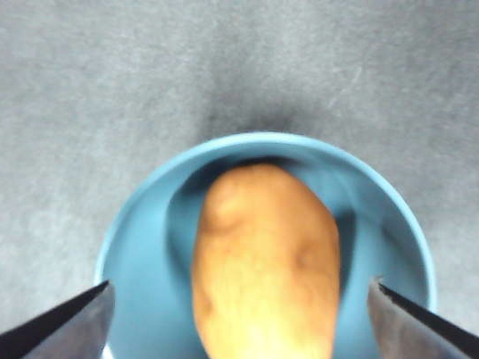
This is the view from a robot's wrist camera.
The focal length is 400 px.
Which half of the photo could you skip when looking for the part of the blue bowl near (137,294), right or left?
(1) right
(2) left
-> (1) right
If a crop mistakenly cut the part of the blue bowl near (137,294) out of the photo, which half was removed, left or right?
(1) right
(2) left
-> (2) left
